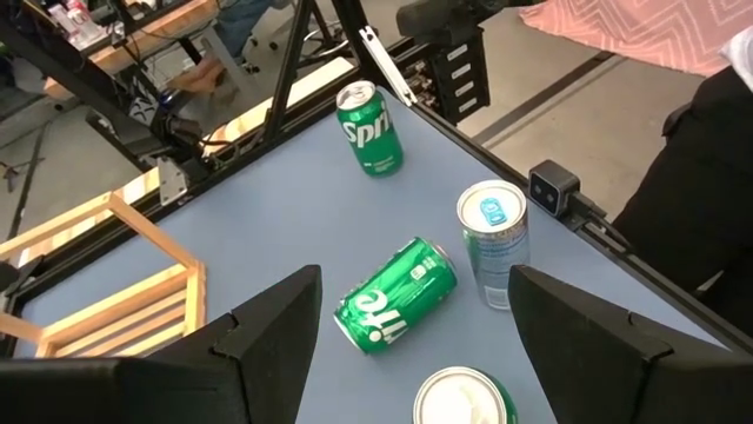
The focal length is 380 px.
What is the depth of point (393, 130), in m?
0.533
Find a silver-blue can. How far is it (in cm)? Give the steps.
Location: (492, 211)
Opposite edges: (466, 247), (528, 242)
Size in the image = √((528 - 466)² + (247 - 242)²) = 62 px
True size ≈ 5.0 cm
Distance = focal length × true size / size in the image = 380 × 5.0 / 62 = 30.6 cm
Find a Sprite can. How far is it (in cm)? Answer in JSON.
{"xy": [365, 119], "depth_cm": 48.1}
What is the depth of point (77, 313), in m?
0.544
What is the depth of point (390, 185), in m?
0.556
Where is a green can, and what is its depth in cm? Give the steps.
Location: (395, 298)
Opposite edges: (347, 337), (445, 256)
Size in the image = √((445 - 347)² + (337 - 256)²) = 127 px
True size ≈ 12.1 cm
Distance = focal length × true size / size in the image = 380 × 12.1 / 127 = 36.2 cm
